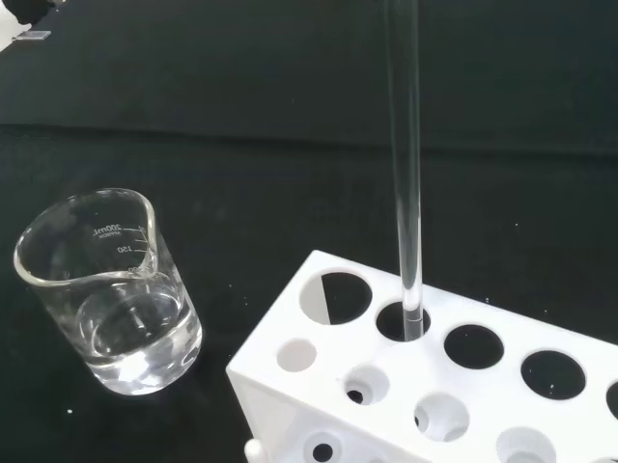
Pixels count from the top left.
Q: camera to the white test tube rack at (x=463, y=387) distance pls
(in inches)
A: Its depth is about 8.3 inches.
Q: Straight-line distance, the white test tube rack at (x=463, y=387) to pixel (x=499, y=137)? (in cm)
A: ~29.0 centimeters
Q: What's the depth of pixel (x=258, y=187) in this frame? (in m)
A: About 0.450 meters.
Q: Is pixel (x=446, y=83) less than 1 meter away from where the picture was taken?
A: yes
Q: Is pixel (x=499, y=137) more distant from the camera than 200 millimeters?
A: yes
